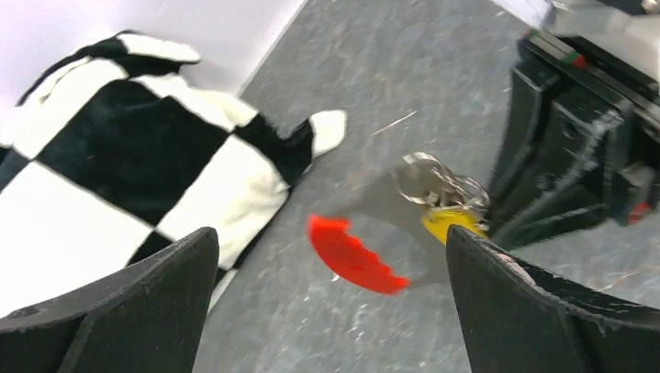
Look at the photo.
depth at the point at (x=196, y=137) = 47.1 cm
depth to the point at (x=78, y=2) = 51.5 cm
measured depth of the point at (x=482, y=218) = 21.8 cm
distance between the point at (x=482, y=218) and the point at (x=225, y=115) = 39.0 cm
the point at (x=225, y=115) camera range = 51.9 cm
